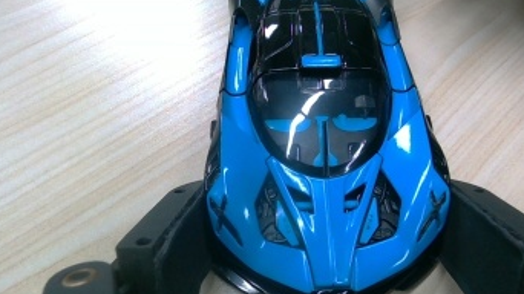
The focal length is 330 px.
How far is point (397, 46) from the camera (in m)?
0.103
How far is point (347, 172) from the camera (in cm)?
8.2
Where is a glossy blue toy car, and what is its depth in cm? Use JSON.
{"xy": [327, 169], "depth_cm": 8.2}
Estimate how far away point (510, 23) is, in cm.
16.4
